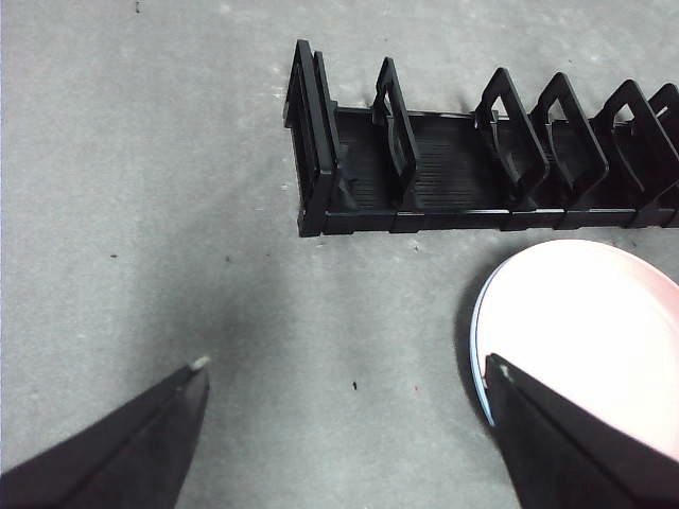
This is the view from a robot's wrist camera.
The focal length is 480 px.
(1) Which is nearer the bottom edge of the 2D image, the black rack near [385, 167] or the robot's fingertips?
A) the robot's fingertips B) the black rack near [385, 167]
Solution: A) the robot's fingertips
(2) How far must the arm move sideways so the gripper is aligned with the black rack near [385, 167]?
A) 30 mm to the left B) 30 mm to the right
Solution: B) 30 mm to the right
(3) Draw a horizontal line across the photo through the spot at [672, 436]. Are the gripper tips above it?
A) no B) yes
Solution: B) yes
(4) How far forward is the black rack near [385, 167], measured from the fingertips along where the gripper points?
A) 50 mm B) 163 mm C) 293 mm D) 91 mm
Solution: C) 293 mm
